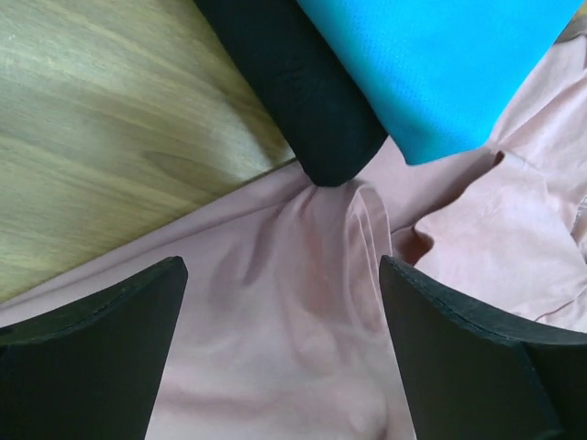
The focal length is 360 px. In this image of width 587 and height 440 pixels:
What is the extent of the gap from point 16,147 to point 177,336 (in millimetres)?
120

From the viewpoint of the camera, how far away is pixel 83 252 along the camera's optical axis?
170mm

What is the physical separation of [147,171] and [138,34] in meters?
0.060

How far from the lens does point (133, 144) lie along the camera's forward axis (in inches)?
6.49

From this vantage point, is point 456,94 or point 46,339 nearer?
point 46,339

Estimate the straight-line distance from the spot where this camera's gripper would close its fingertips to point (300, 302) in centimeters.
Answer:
8.2

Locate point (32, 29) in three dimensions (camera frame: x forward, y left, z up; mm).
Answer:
(140, 104, 77)

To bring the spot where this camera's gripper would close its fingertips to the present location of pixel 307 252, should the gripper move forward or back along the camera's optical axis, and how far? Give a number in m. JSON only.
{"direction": "forward", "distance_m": 0.067}

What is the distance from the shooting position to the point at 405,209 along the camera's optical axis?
0.235 meters

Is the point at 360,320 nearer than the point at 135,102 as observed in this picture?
No

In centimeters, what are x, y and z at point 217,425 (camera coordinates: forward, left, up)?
(22.8, 5.0, -12.9)

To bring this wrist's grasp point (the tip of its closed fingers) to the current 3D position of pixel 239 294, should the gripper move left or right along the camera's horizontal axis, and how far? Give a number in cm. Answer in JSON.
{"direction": "left", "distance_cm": 2.7}

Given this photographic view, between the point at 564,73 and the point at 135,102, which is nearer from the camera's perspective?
the point at 135,102

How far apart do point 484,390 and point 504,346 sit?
0.044ft

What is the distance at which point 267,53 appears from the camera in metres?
0.130

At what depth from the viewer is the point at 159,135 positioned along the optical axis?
16.8 centimetres

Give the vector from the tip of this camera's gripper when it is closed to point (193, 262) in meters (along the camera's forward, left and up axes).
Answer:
(0.042, 0.049, -0.004)

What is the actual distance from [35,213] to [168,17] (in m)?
0.105

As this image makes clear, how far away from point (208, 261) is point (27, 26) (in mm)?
126

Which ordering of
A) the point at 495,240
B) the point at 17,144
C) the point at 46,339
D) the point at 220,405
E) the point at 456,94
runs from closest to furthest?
the point at 46,339, the point at 456,94, the point at 17,144, the point at 220,405, the point at 495,240

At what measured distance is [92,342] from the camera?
0.083 m

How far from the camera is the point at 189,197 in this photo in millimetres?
182

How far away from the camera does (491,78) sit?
0.413 ft

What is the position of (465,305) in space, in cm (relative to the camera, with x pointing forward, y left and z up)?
(9.1, -4.3, -2.1)

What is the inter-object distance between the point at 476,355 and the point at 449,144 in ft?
0.278

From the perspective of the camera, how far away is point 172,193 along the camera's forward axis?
0.178m

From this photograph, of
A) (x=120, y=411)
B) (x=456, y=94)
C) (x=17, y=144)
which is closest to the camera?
(x=120, y=411)
